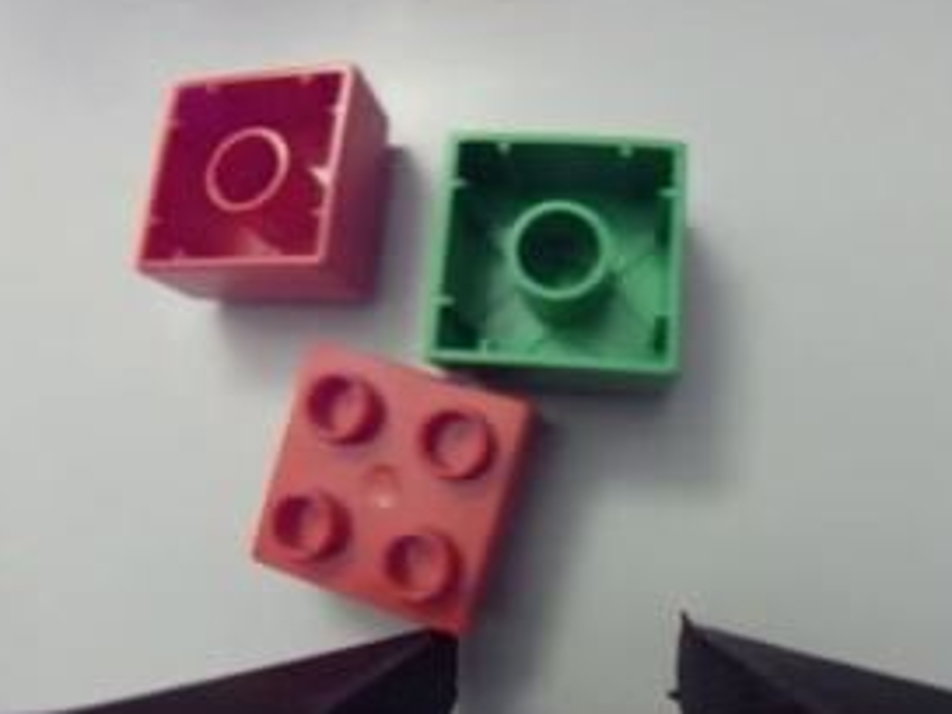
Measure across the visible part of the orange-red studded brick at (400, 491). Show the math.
Physical size ≈ 3.3 cm
Endpoints: (278, 455), (510, 524)
Size in pixels = sqrt((510 - 278)^2 + (524 - 455)^2) = 242 px
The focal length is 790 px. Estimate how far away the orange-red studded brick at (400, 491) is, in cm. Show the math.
Depth = focal length * physical size / size in pixels = 790 * 3.3 / 242 = 10.8 cm
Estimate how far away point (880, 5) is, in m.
0.12
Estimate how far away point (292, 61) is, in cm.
12.8
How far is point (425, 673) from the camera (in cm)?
9.3
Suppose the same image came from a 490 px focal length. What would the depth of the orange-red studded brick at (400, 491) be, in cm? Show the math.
Depth = focal length * physical size / size in pixels = 490 * 3.3 / 242 = 6.7 cm
